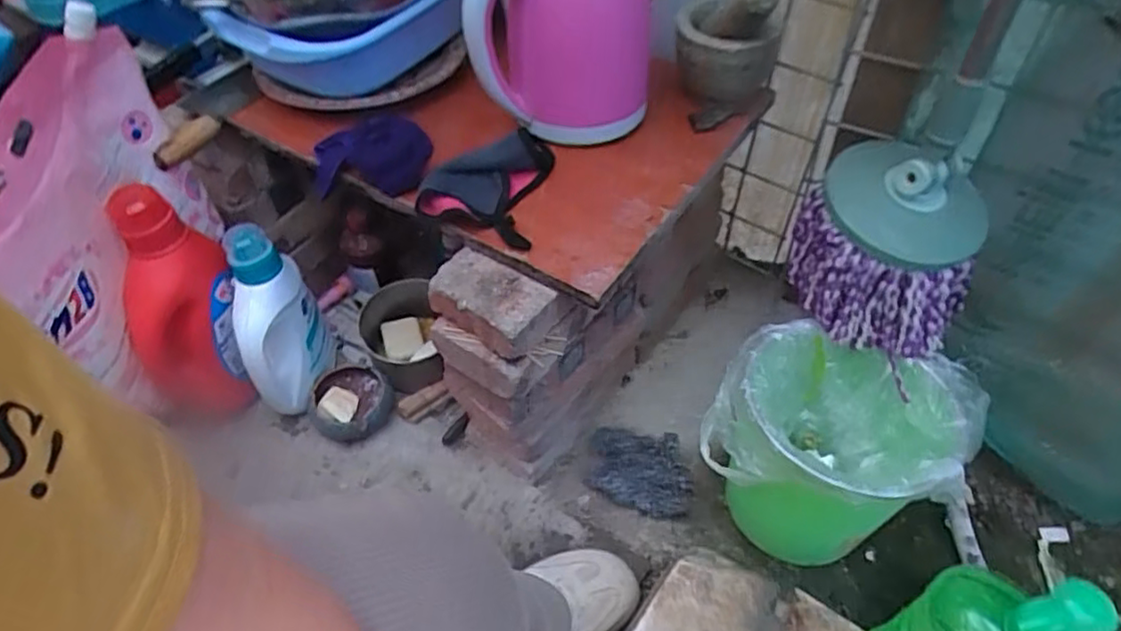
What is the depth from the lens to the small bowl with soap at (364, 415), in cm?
88.1
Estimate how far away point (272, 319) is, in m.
0.794
